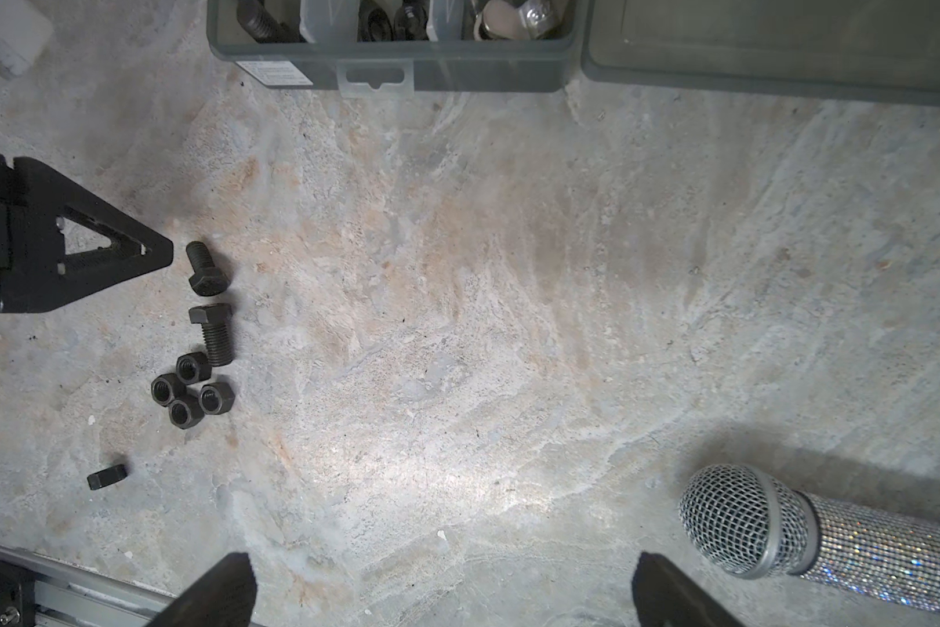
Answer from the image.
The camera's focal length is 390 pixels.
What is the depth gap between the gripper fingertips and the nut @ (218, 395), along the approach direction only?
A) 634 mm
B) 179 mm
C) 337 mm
B) 179 mm
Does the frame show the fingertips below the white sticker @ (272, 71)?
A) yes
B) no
A) yes
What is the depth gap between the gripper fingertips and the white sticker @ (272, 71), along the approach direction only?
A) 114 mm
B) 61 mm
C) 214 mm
C) 214 mm
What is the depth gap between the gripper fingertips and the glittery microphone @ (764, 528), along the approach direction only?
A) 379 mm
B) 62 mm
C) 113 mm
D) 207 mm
B) 62 mm
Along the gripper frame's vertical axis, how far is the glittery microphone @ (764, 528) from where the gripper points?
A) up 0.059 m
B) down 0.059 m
B) down 0.059 m
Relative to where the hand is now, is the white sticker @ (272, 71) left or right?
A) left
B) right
A) left
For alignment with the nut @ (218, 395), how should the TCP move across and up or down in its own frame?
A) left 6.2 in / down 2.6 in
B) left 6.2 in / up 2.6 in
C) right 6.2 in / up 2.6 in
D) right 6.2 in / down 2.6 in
A) left 6.2 in / down 2.6 in
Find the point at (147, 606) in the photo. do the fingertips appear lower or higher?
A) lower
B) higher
B) higher
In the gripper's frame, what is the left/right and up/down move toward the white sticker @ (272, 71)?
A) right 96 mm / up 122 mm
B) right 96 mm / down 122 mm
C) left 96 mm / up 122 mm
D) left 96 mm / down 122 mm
C) left 96 mm / up 122 mm
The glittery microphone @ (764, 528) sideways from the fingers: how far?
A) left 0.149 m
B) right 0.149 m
B) right 0.149 m
